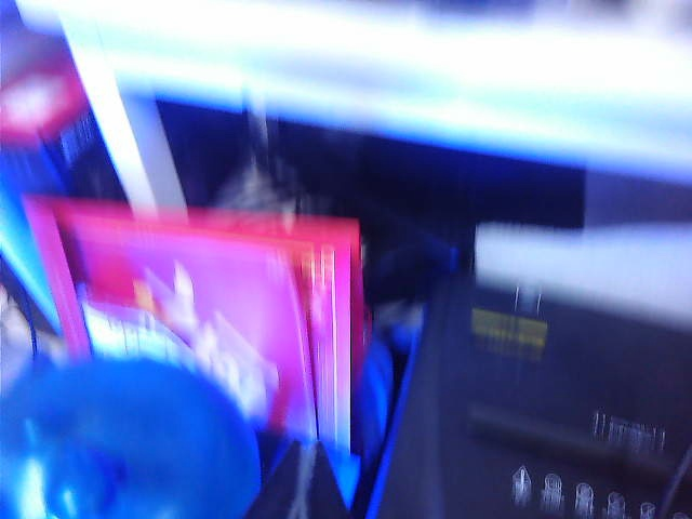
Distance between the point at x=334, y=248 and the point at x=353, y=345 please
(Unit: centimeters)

~10.8 cm

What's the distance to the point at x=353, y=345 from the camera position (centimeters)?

~50.0 cm

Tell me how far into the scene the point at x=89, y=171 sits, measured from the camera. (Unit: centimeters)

~58.3 cm

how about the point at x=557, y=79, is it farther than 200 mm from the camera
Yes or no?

yes

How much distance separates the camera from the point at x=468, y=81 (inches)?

~14.9 in

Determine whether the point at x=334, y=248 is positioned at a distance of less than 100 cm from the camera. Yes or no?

yes

